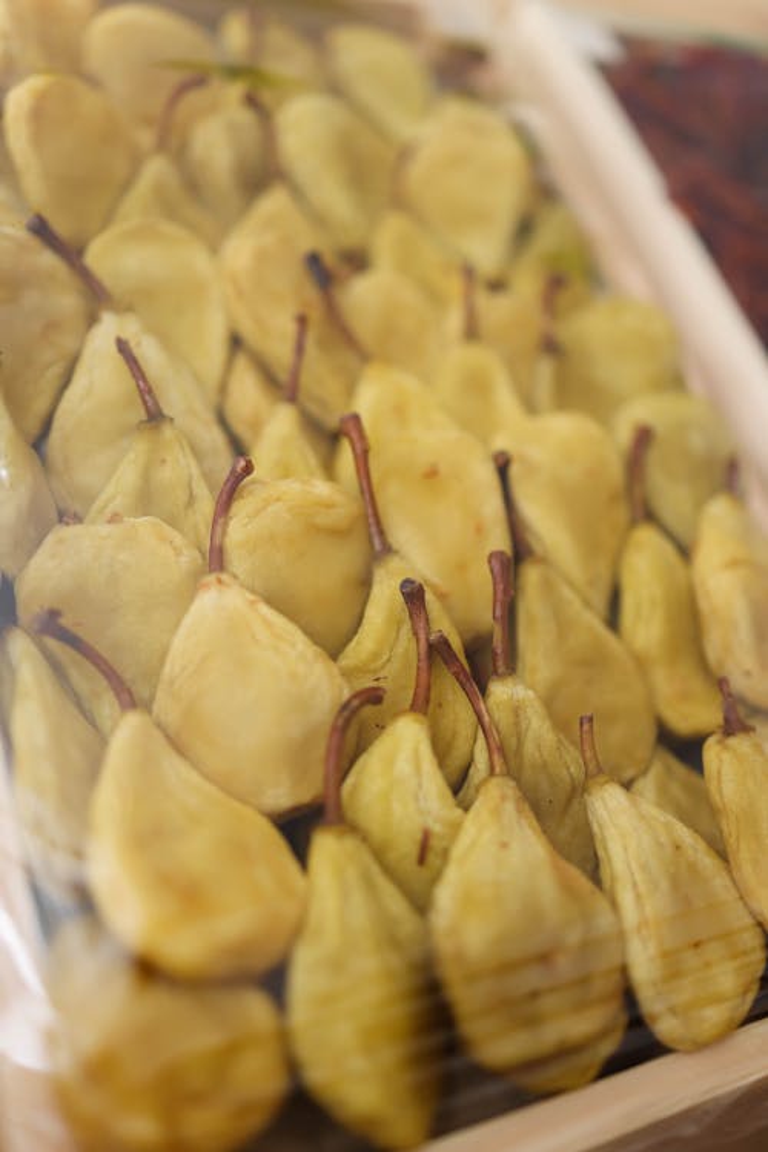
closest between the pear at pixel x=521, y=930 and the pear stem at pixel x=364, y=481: pear
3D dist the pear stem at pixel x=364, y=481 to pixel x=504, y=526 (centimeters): 3.9
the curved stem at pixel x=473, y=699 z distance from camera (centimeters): 35.1
